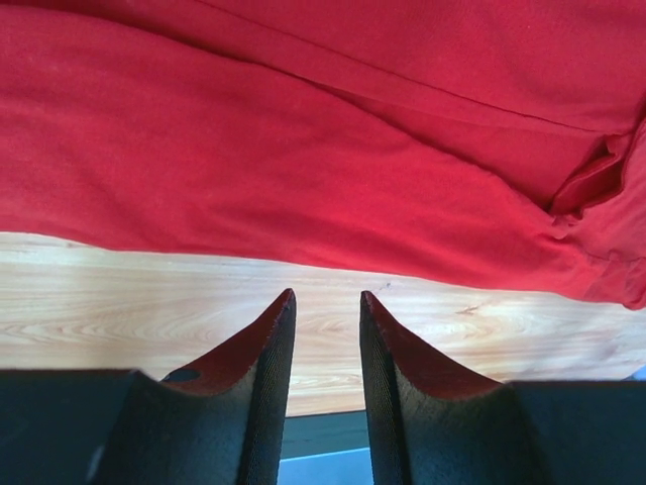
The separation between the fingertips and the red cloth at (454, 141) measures 140 mm.
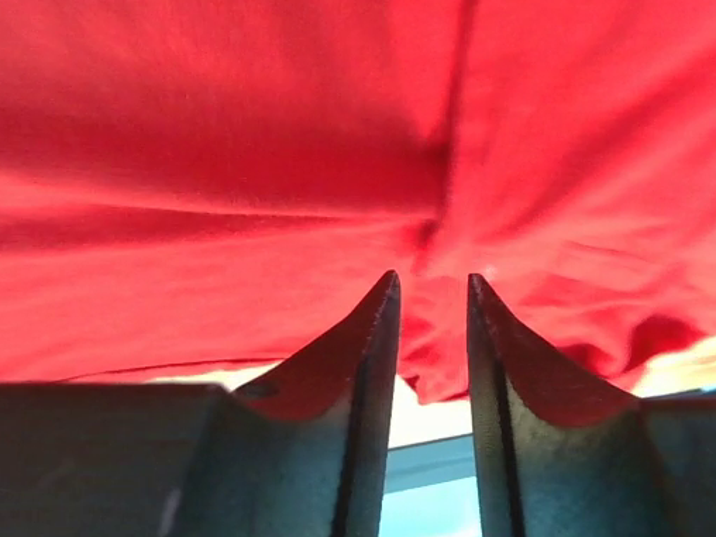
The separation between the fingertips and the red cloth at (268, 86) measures 66 mm.
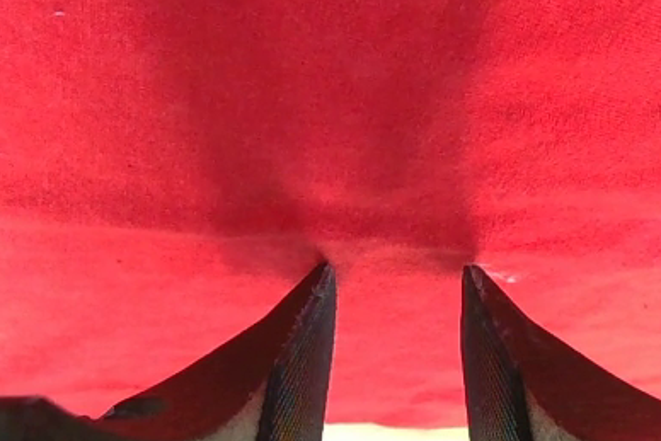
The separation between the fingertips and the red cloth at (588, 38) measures 73 mm.
